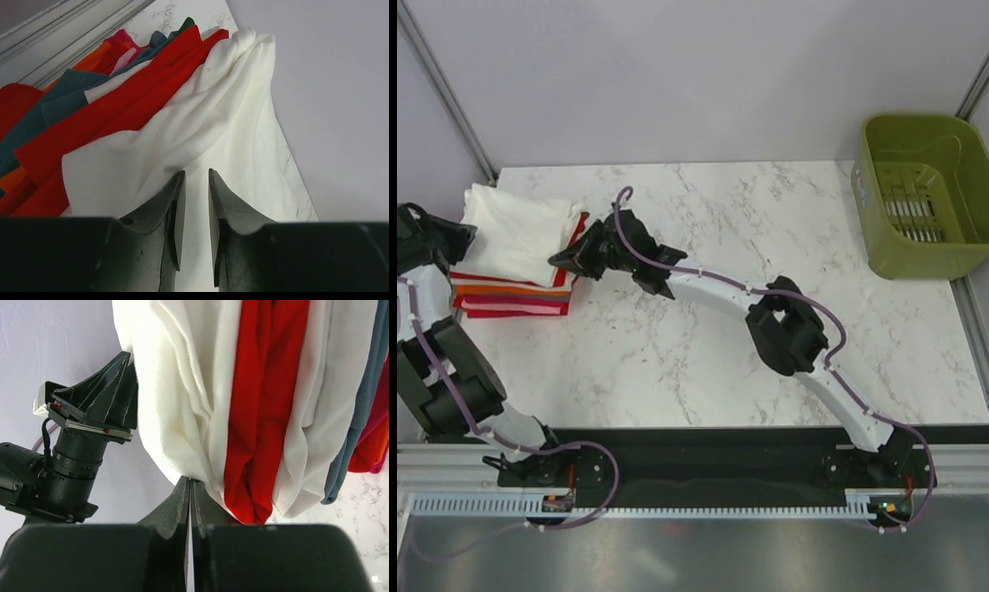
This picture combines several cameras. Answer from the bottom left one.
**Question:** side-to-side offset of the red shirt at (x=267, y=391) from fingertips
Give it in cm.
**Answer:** right 3.9

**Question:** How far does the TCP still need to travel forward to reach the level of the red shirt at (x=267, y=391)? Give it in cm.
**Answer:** 1.5

